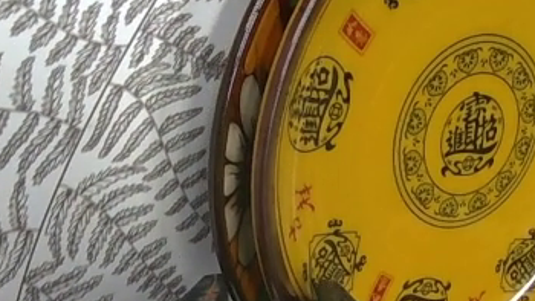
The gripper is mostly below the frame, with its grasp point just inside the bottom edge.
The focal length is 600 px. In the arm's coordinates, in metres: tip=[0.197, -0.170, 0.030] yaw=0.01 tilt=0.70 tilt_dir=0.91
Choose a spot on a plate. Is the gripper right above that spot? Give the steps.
Plate: at (477, 100)
Where the gripper would land: (271, 291)
Gap right in the picture ≈ 0.063 m
Gap up in the picture ≈ 0.043 m
Picture right, in the arm's axes = (cos(yaw), sin(yaw)) = (cos(0.01), sin(0.01)) = (1.000, 0.010)
Picture up, in the arm's axes = (-sin(yaw), cos(yaw)) = (-0.010, 1.000)
Move = gap right * picture right + gap up * picture up = 0.063 * (1.000, 0.010) + 0.043 * (-0.010, 1.000) = (0.063, 0.044) m
New position = tip + move = (0.197, -0.170) + (0.063, 0.044) = (0.260, -0.126) m
Length of the move = sqrt(0.063^2 + 0.044^2) = 0.077 m
Lined up (within 0.02 m)? 0.077 >= 0.02, so no
